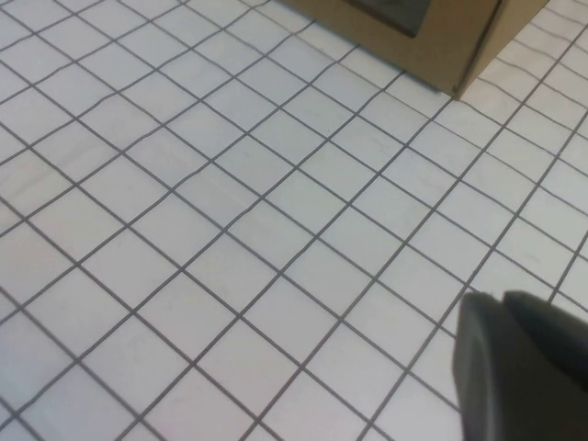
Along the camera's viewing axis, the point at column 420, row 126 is 46 centimeters out.
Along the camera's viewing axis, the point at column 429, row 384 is 33 centimeters out.
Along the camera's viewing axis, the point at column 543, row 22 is 57 centimeters out.
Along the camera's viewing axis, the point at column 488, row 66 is 52 centimeters out.
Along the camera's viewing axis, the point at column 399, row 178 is 42 centimeters out.
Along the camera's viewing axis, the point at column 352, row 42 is 51 centimeters out.
